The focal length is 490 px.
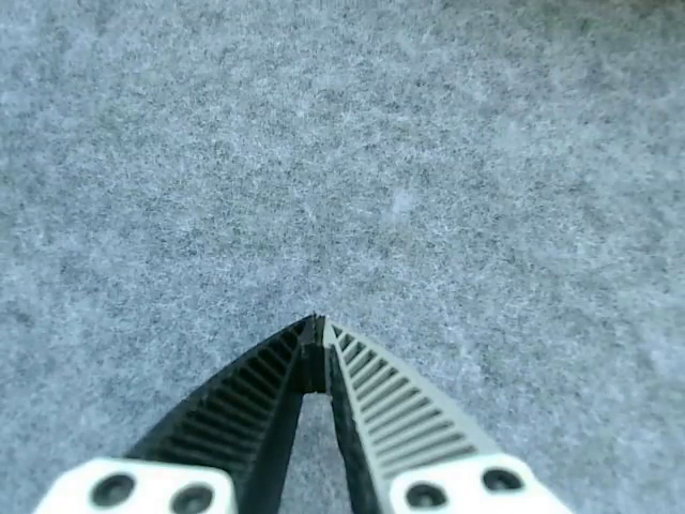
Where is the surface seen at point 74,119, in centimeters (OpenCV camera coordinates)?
(-7.3, -3.7, 13.6)

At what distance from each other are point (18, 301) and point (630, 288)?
0.535ft

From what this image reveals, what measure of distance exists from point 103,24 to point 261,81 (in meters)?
0.048

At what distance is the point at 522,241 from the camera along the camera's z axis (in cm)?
12.8

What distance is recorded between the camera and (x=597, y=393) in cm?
12.4

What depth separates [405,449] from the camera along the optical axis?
83 millimetres

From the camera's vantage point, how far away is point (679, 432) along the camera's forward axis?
12.2 cm

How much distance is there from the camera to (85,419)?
130 millimetres

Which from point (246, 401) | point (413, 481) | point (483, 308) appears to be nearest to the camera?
point (413, 481)

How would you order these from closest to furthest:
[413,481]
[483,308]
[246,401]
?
[413,481]
[246,401]
[483,308]

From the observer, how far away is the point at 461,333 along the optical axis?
0.126 m

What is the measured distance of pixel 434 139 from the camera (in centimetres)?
13.1

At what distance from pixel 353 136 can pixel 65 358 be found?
3.86 inches

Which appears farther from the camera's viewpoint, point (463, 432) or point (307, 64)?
point (307, 64)

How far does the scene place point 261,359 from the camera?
10.7cm

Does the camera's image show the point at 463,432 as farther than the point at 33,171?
No

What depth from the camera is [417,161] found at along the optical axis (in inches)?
5.13

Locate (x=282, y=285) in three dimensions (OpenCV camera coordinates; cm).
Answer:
(-1.4, 0.9, 12.9)

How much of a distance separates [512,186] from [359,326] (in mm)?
55

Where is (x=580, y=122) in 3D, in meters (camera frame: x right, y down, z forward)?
(0.066, -0.034, 0.130)

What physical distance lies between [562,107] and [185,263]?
109 millimetres
